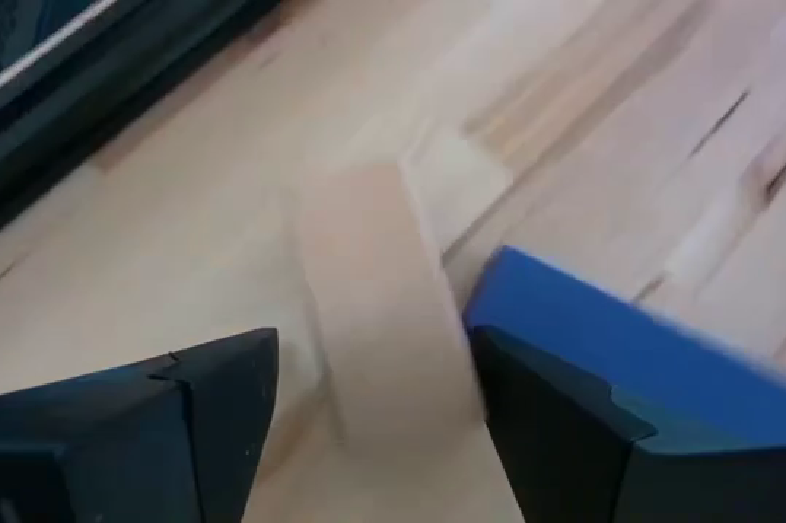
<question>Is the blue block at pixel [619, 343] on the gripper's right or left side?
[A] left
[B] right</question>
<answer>B</answer>
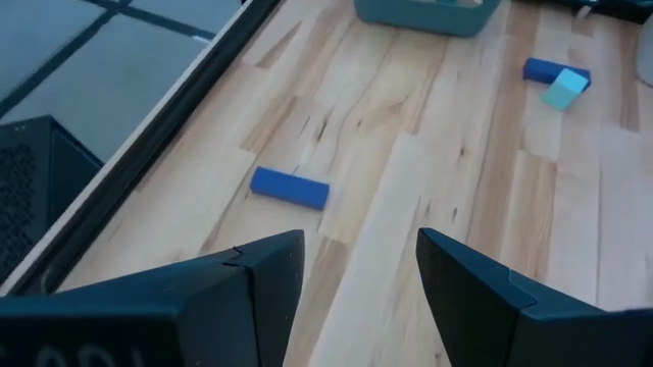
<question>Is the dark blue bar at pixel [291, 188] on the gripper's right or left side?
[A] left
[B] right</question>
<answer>A</answer>
